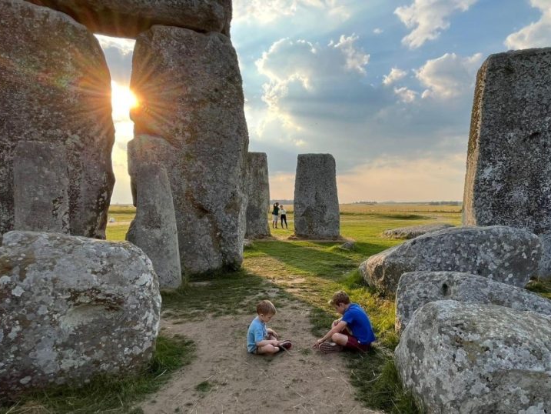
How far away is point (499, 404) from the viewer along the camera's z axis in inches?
89.3

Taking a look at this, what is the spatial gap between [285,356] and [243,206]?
5252mm

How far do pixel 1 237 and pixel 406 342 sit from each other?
12.2 ft

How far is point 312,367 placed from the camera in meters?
3.83

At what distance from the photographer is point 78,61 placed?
26.0 feet

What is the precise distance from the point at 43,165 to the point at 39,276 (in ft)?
11.0

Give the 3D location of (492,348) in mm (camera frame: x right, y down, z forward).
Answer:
(1524, 990, 2372)

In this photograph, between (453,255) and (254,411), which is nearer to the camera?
(254,411)

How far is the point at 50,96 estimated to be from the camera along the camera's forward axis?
767 cm

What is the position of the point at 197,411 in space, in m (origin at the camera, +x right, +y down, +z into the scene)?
(-0.63, 1.72, 3.16)

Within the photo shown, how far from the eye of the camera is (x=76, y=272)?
3438mm

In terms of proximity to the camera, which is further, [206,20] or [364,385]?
[206,20]

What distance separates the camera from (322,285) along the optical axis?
7.43m

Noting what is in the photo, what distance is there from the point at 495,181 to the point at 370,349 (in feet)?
17.2

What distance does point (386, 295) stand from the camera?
235 inches

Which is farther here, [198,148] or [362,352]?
[198,148]

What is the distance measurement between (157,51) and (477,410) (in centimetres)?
865

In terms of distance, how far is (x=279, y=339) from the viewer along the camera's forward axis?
463 centimetres

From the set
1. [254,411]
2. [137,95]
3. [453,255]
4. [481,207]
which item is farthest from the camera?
[137,95]

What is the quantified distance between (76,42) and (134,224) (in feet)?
13.1

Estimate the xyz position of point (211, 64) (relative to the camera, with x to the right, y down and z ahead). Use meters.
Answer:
(-1.42, -3.28, 8.61)

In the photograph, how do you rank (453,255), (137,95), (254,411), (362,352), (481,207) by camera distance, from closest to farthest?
(254,411) < (362,352) < (453,255) < (481,207) < (137,95)

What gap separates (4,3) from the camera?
7227 mm
